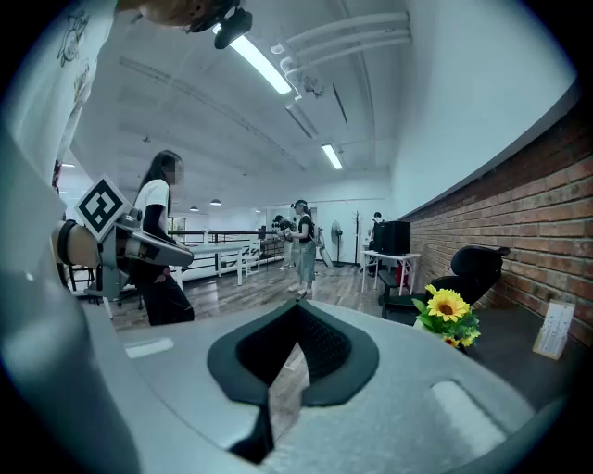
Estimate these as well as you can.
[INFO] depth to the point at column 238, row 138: 2.69 m
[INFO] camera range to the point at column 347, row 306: 1.72 m
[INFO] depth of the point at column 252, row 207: 4.54 m
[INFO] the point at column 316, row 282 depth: 2.66 m
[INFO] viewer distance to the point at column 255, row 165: 4.00 m
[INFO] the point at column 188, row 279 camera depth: 2.18 m
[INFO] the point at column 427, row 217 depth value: 1.41 m
